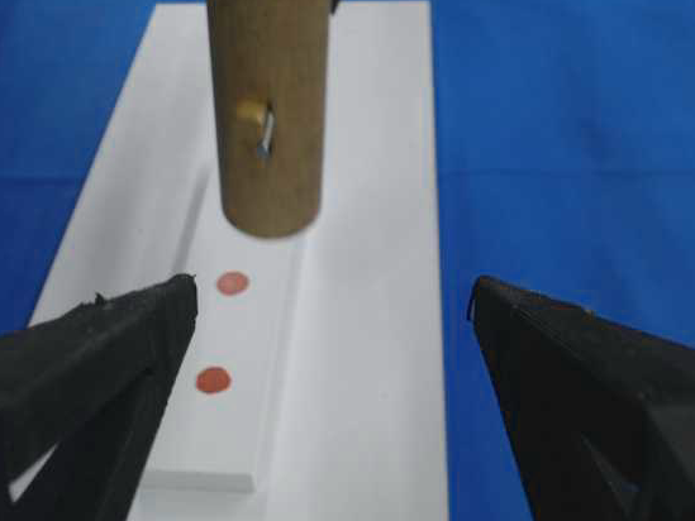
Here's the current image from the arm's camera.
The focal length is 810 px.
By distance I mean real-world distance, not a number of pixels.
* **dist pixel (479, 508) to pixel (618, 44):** 385 millimeters
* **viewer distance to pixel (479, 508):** 352 millimeters
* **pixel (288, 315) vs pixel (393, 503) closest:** Pixel (393, 503)
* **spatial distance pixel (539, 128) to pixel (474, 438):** 239 millimeters
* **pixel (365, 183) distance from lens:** 492 millimeters
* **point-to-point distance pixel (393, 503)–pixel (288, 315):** 115 millimeters
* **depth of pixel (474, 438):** 376 millimeters
